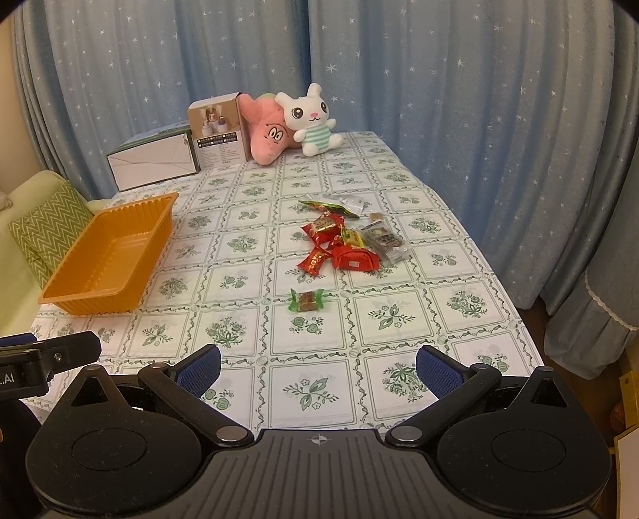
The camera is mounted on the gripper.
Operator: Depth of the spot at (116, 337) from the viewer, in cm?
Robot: 35.2 cm
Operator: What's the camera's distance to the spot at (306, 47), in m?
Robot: 0.711 m
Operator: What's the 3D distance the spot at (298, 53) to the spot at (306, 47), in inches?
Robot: 1.4 in
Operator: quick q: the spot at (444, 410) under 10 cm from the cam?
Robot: yes
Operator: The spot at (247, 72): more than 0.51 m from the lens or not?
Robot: yes
